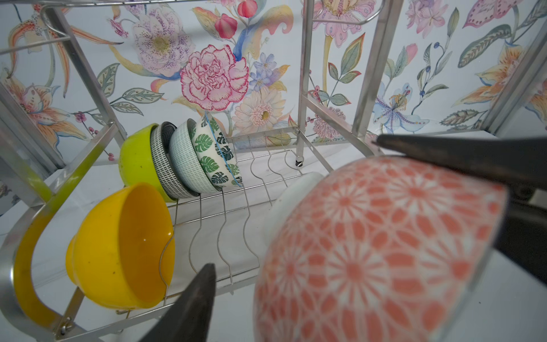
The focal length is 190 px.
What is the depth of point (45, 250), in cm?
30.1
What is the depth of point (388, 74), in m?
0.479
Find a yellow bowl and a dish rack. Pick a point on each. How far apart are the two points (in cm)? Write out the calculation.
Yellow bowl: pixel (116, 246), depth ~ 14.3 cm
Dish rack: pixel (50, 325), depth ~ 14.4 cm
Offset in the image plane ~ 7.7 cm
Depth offset = 14.4 - 14.3 = 0.1 cm
Straight-line distance = sqrt(offset in the image plane**2 + depth offset**2) = sqrt(7.7**2 + 0.1**2) = 7.7 cm
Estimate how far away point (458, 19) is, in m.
0.420
